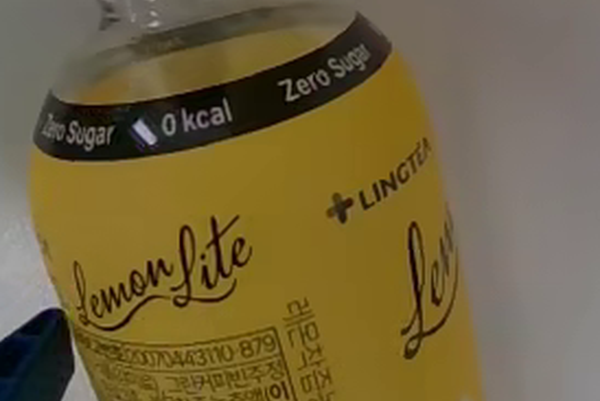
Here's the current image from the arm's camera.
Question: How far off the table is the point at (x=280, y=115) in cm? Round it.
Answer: About 6 centimeters.

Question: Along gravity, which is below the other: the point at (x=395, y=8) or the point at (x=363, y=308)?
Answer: The point at (x=395, y=8).

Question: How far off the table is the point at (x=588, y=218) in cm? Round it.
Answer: About 0 centimeters.

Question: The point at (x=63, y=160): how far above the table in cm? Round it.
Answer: About 5 centimeters.

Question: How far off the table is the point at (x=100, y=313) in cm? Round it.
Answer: About 5 centimeters.

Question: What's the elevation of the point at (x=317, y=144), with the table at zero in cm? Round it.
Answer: About 6 centimeters.

